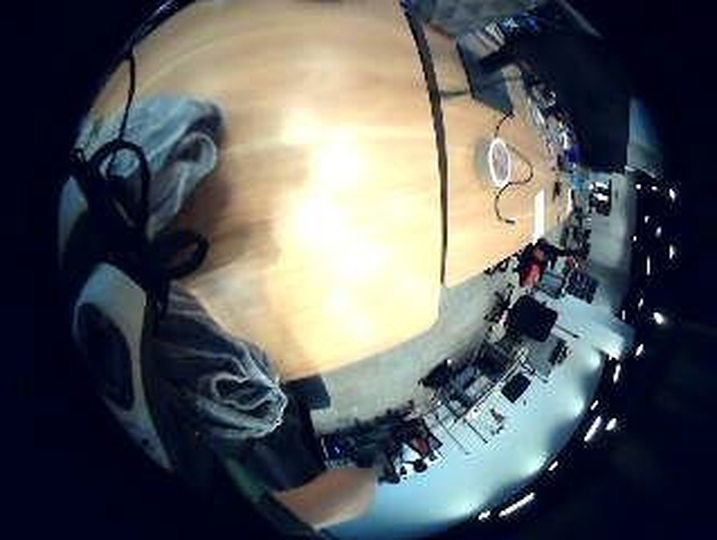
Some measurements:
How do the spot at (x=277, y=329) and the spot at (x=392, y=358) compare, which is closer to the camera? The spot at (x=277, y=329).
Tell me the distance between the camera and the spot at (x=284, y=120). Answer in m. 0.124 meters, roughly.
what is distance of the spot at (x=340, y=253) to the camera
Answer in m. I'd say 0.205 meters.
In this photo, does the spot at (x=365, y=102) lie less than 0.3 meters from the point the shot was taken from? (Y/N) Y
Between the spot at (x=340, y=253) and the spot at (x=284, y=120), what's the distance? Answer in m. Straight line: 0.159 meters.
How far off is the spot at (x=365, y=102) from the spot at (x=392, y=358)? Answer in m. About 1.912 meters apart.
